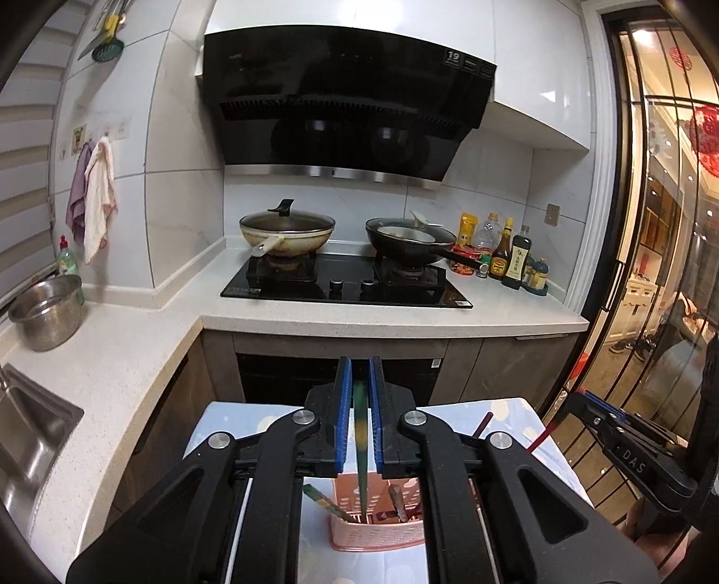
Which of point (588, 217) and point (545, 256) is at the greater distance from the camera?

point (545, 256)

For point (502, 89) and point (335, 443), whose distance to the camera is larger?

point (502, 89)

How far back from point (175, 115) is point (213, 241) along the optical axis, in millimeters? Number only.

476

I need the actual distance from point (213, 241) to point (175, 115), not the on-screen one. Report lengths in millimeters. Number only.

559

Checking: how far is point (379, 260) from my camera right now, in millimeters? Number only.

1029

